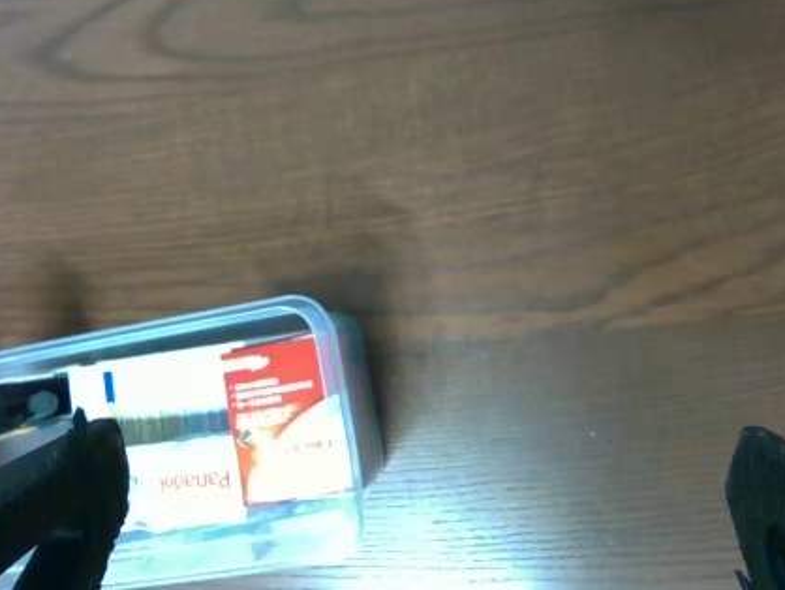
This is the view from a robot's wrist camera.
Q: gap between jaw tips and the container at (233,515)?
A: 30.5 centimetres
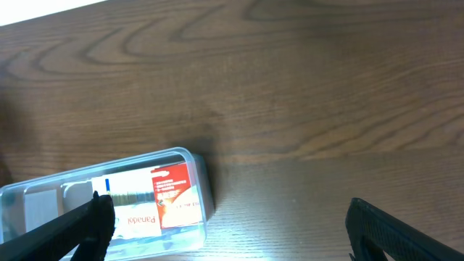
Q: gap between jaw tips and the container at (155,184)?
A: 27.7 centimetres
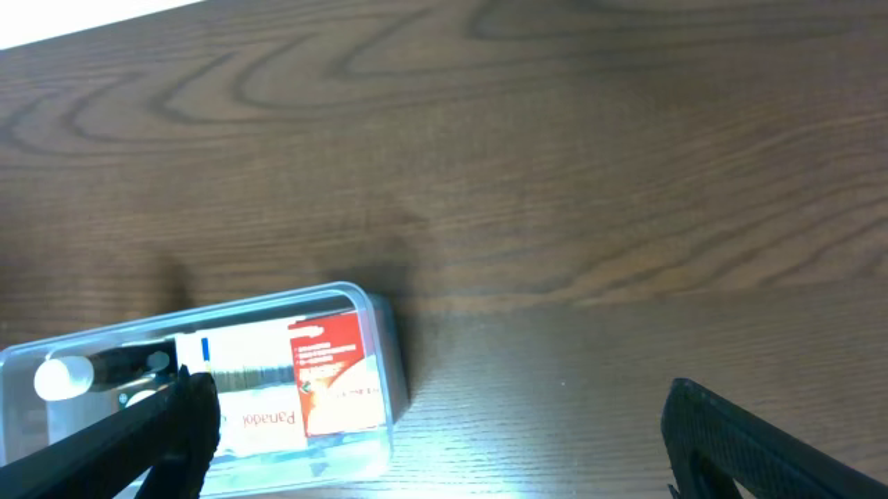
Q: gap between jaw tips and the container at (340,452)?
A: 28.9 centimetres
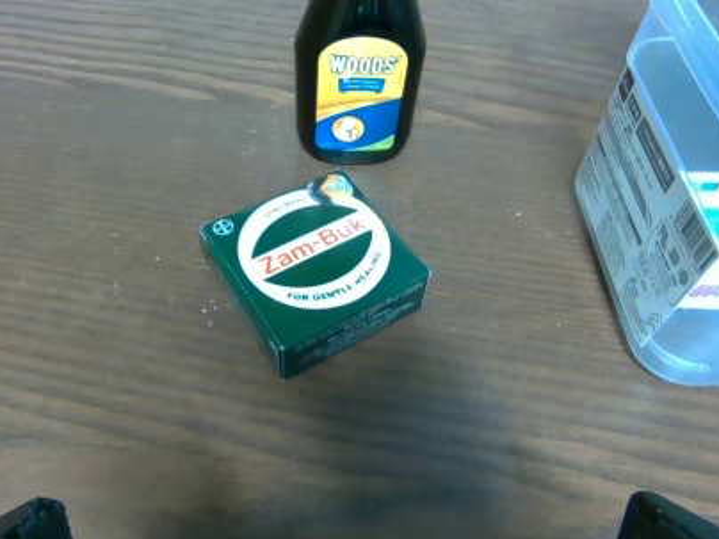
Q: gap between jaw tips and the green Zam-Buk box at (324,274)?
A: 12.5 centimetres
